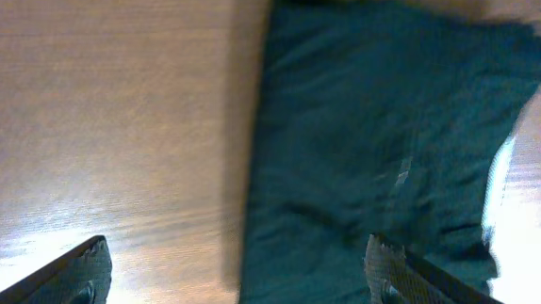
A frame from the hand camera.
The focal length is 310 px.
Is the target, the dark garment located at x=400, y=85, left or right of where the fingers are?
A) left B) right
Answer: B
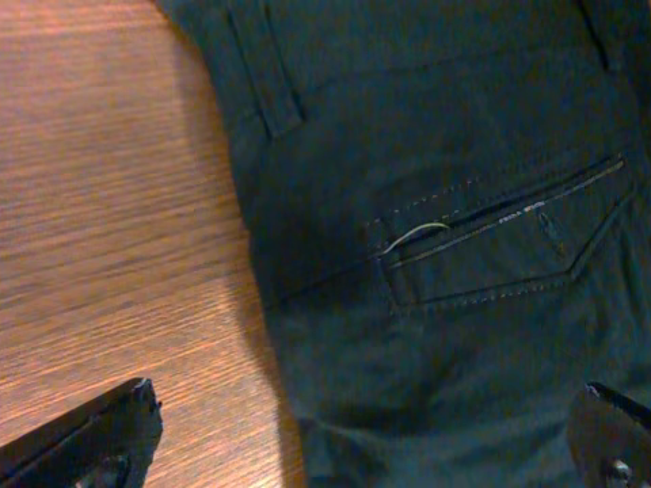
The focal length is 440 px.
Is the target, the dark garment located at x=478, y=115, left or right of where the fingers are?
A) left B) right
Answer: B
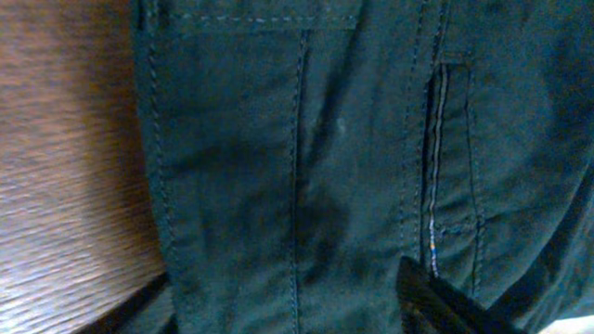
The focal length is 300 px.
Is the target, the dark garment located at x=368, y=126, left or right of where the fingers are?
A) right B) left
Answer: A
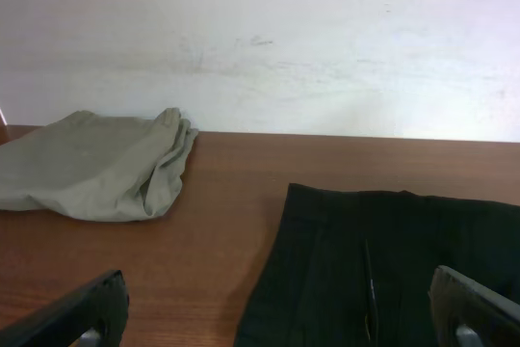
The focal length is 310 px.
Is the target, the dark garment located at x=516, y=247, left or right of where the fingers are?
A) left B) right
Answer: B
